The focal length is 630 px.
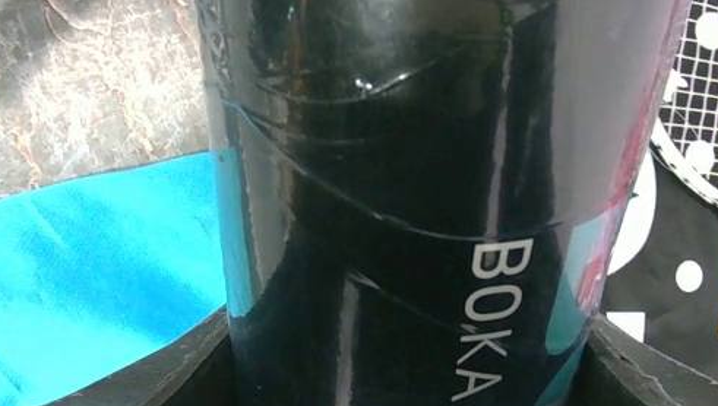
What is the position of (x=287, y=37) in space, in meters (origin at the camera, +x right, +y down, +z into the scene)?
(-0.007, -0.016, 0.064)

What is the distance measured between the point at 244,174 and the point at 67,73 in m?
0.241

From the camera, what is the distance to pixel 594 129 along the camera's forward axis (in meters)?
0.066

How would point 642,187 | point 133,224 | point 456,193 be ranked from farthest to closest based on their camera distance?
point 642,187, point 133,224, point 456,193

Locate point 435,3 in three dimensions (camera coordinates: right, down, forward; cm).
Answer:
(0.7, -1.8, 5.7)

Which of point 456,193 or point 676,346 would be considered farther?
point 676,346

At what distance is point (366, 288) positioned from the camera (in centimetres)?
7.6

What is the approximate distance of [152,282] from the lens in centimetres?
27.4

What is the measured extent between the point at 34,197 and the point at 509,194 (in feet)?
0.813

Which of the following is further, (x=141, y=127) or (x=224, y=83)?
(x=141, y=127)

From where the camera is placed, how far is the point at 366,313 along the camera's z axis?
7.8cm

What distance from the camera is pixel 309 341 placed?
84 millimetres

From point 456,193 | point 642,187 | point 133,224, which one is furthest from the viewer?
point 642,187

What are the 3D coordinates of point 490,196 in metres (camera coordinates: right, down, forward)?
(0.014, -0.001, 0.067)

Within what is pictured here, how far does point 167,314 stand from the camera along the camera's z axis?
273 mm

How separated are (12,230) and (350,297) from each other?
9.00 inches

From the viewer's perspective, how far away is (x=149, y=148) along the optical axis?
29.0 cm

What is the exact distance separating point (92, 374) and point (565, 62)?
0.836ft

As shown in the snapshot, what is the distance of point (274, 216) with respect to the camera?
3.04 inches

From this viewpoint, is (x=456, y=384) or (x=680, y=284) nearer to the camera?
(x=456, y=384)

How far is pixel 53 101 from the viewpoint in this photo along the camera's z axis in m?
0.285

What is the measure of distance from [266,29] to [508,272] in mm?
38
